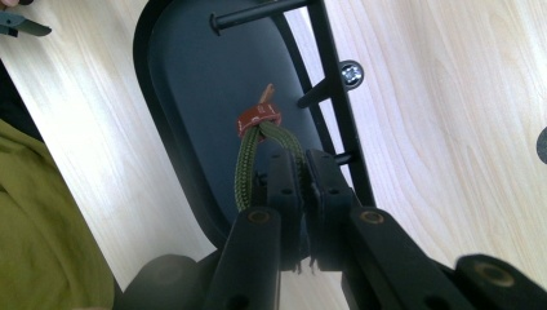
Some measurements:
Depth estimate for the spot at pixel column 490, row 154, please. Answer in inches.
Approx. 11.9 in
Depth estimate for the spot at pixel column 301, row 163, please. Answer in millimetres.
Approx. 98 mm
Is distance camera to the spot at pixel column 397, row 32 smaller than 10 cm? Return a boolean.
False
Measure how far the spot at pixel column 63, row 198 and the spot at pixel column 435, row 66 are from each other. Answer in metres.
Approx. 0.464 m
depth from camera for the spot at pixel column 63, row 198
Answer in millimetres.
Approx. 353 mm
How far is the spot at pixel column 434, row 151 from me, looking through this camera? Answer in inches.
Approx. 11.9 in
